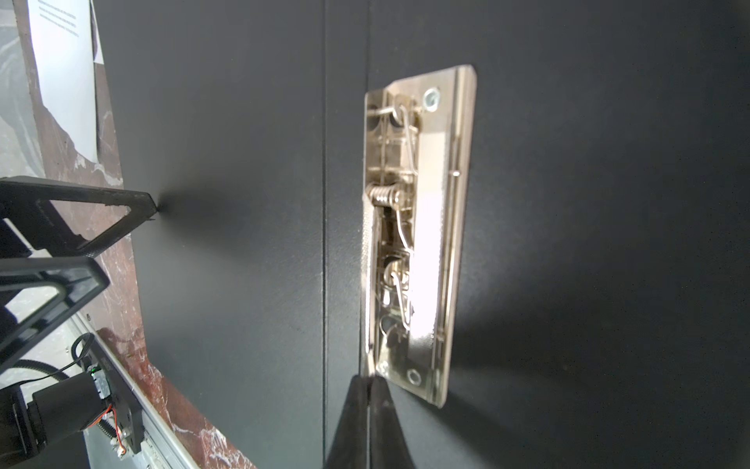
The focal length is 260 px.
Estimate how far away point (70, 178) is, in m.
0.337
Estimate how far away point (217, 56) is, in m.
0.130
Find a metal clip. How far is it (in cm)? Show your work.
Position in the image: (418, 228)
Edges: (398, 386), (421, 75)
Apparent span = √((421 - 398)² + (386 - 75)²) = 312 px
Real span ≈ 10.0 cm
Depth = focal length × real span / apparent span = 260 × 10.0 / 312 = 8.3 cm
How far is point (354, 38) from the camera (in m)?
0.089
